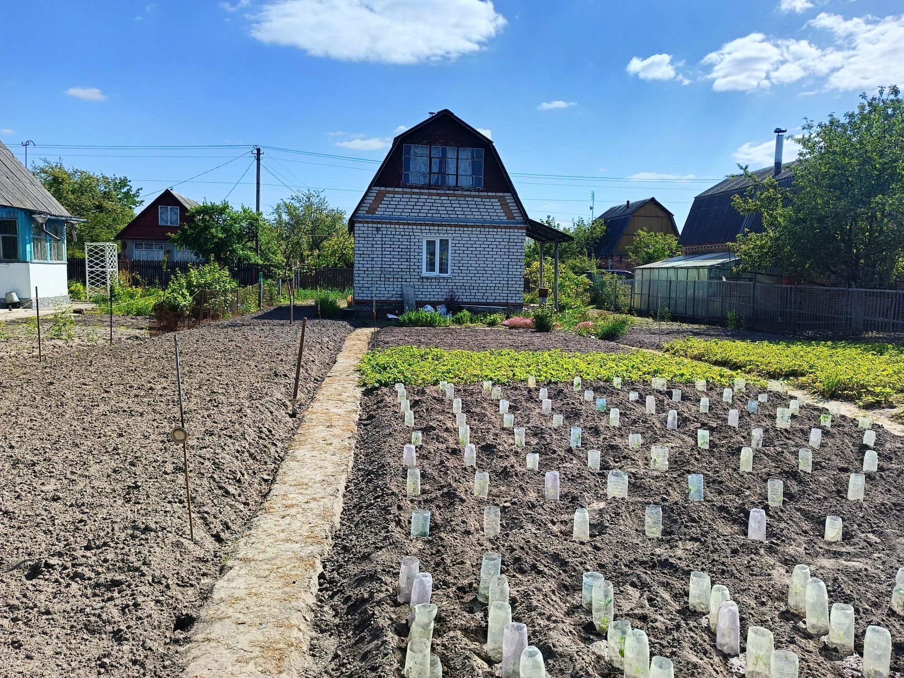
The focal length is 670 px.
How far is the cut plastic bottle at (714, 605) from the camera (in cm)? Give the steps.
Edge pixels: (722, 584), (714, 632)
Physical size ≈ 23.1 cm
Apparent size = √((722 − 714)² + (632 − 584)²) = 49 px
Distance = focal length × physical size ÷ apparent size = 670 × 23.1 ÷ 49 = 315.9 cm
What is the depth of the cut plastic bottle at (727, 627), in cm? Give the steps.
Edge pixels: (728, 600), (728, 654)
Physical size ≈ 25.0 cm
Apparent size = 654 − 600 = 54 px
Distance = focal length × physical size ÷ apparent size = 670 × 25.0 ÷ 54 = 310.2 cm
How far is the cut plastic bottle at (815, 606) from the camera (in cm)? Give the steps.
Edge pixels: (815, 577), (817, 634)
Physical size ≈ 27.3 cm
Apparent size = √((817 − 815)² + (634 − 577)²) = 57 px
Distance = focal length × physical size ÷ apparent size = 670 × 27.3 ÷ 57 = 320.9 cm
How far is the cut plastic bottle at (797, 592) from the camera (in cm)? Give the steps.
Edge pixels: (802, 564), (795, 613)
Physical size ≈ 25.1 cm
Apparent size = √((802 − 795)² + (613 − 564)²) = 49 px
Distance = focal length × physical size ÷ apparent size = 670 × 25.1 ÷ 49 = 343.2 cm
